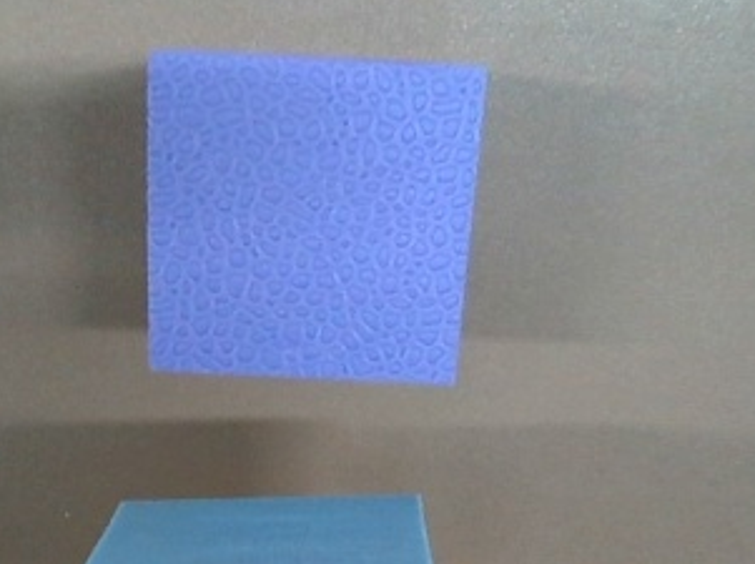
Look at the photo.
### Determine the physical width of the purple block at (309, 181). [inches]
2.3 inches

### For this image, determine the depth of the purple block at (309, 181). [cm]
17.3 centimetres

